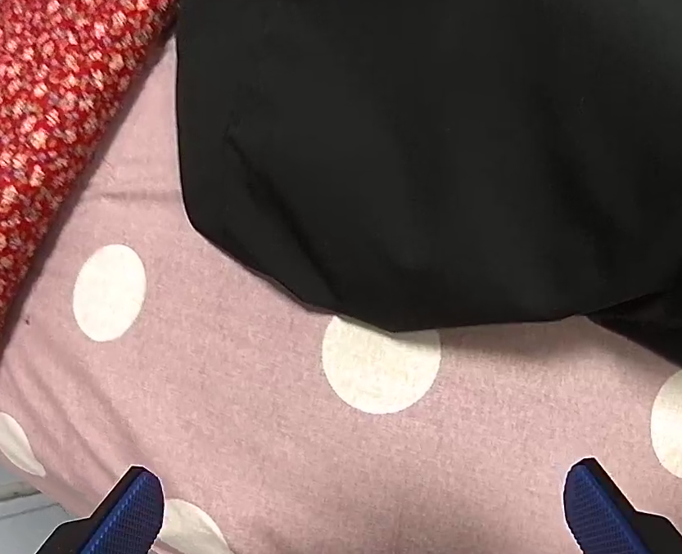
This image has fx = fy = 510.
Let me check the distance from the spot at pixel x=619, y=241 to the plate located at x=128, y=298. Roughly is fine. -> I'd need a view that shows the plate, and this one doesn't.
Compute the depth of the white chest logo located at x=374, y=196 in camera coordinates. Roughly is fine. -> I can't find the white chest logo in this picture.
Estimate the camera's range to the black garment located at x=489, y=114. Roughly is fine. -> I'd estimate 214 millimetres.
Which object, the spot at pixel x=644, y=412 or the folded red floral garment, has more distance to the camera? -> It would be the folded red floral garment.
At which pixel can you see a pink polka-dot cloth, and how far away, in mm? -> x=413, y=506, 283 millimetres
